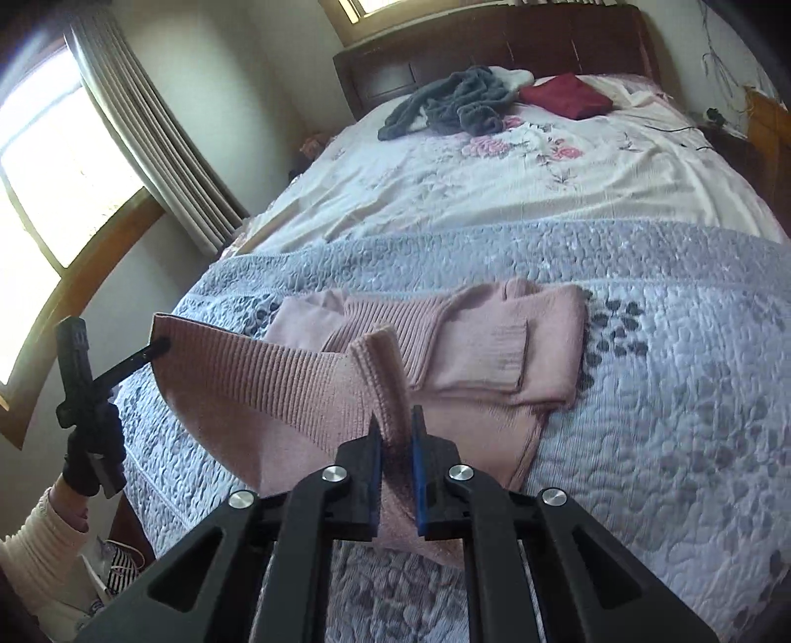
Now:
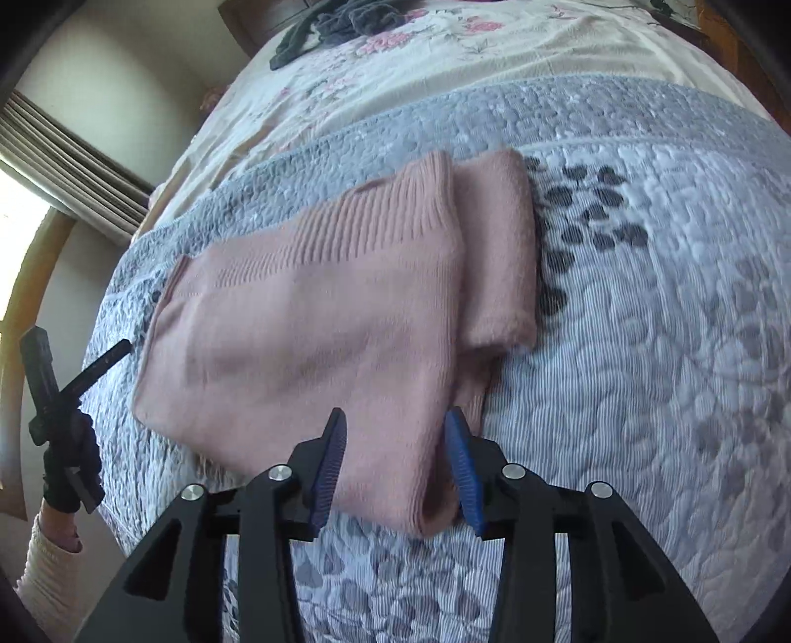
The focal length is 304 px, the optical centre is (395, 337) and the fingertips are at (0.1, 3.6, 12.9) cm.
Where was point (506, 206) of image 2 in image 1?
[569, 323]
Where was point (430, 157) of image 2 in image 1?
[523, 279]
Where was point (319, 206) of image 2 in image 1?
[437, 292]
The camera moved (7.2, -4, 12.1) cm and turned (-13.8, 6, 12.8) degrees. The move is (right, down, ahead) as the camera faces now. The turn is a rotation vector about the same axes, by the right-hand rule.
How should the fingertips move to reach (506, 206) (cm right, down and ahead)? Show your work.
In image 1: (569, 323)
Lens distortion: too large to triangulate
Depth ≈ 17.1 cm
Right of the camera ≈ 7.1 cm
Down from the camera ≈ -8.3 cm
Offset = (right, down, depth) - fingertips = (7.1, -8.3, 17.1) - (0.1, 3.6, 12.9) = (7.0, -11.9, 4.2) cm
Between the fingers? no
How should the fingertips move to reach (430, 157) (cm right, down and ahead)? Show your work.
In image 1: (523, 279)
Lens distortion: too large to triangulate
Depth ≈ 21.8 cm
Right of the camera ≈ 2.9 cm
Down from the camera ≈ -14.9 cm
Offset = (right, down, depth) - fingertips = (2.9, -14.9, 21.8) - (0.1, 3.6, 12.9) = (2.8, -18.5, 8.9) cm
Between the fingers? no
